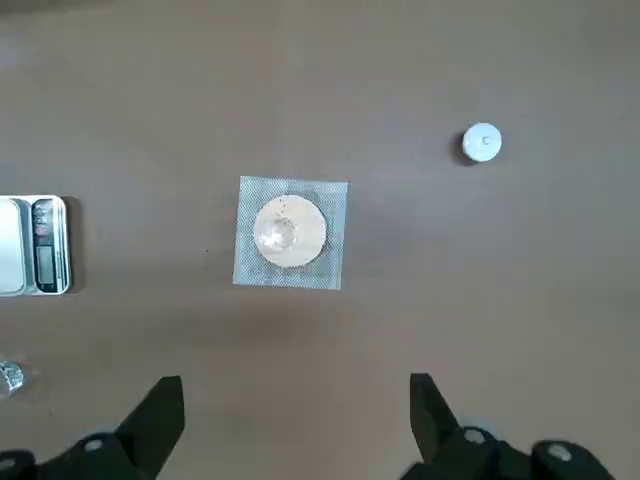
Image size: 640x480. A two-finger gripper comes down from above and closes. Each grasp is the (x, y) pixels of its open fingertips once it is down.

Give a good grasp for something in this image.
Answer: [[465, 123], [488, 167]]

